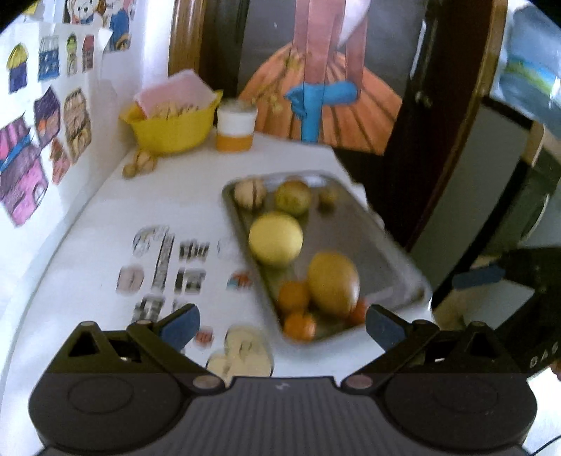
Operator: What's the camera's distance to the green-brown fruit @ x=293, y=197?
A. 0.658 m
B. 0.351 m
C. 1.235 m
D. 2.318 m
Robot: B.
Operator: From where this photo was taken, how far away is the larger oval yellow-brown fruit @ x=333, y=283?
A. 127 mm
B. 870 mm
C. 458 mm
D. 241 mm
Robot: D.
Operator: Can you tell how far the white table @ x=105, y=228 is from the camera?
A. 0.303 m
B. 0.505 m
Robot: A.
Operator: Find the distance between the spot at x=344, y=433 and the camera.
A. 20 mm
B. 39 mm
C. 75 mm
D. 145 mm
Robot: B.
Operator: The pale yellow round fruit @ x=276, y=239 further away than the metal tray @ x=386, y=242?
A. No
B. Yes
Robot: A.
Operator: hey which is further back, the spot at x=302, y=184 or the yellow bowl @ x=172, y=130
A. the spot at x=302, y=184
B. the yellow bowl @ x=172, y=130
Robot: B.
